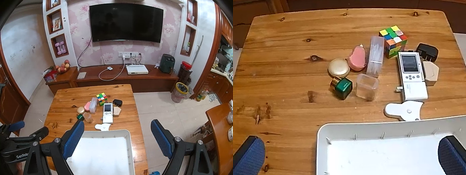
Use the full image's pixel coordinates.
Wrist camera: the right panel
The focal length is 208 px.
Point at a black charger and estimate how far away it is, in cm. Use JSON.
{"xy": [427, 52], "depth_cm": 50.8}
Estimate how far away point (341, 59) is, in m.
0.51
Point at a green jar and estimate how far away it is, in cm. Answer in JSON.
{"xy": [341, 87], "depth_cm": 44.5}
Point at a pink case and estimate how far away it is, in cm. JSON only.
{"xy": [357, 58], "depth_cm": 50.2}
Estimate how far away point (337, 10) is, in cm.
62.4
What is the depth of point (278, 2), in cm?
112.9
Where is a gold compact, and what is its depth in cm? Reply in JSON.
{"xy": [339, 67], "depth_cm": 49.2}
